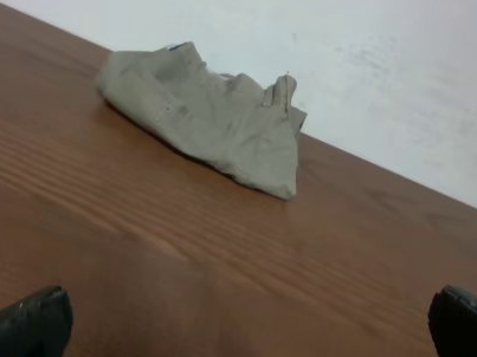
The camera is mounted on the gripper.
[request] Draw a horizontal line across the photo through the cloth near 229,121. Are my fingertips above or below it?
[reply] Below
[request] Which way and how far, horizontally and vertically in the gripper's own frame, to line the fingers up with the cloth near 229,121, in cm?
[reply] Left 3.0 centimeters; down 7.7 centimeters
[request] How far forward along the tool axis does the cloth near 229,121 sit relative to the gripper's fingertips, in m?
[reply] 0.371 meters
